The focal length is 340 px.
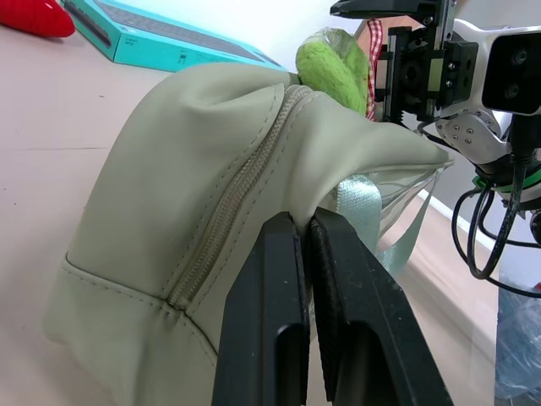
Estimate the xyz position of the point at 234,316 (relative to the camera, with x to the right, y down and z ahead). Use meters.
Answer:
(-0.007, 0.021, 0.061)

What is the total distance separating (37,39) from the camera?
390 mm

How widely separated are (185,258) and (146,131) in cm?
4.6

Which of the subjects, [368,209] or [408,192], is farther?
[408,192]

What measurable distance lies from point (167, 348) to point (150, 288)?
0.074 ft

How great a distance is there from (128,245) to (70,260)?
24 millimetres

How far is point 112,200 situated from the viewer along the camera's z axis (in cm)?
11.5

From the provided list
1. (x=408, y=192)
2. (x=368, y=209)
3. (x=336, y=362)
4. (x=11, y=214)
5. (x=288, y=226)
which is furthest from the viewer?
(x=11, y=214)

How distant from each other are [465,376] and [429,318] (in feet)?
0.20

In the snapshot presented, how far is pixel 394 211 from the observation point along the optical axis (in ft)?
0.50

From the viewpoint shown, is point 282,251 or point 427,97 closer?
point 282,251

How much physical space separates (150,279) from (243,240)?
38mm

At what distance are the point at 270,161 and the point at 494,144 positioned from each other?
0.27m

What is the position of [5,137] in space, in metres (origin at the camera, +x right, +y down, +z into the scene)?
(-0.195, -0.048, 0.238)

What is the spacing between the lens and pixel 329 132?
0.343 ft

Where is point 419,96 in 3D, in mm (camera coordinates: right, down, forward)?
(96, -70, 219)

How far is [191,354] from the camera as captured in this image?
11.6 centimetres

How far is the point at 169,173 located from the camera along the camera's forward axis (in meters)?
0.11

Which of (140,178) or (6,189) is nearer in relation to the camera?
(140,178)

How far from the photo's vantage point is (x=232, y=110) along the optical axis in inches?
4.17

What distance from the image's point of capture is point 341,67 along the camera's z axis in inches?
5.71

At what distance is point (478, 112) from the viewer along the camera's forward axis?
275 millimetres

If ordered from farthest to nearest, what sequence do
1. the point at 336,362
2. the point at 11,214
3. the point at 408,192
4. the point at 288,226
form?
the point at 11,214
the point at 408,192
the point at 288,226
the point at 336,362
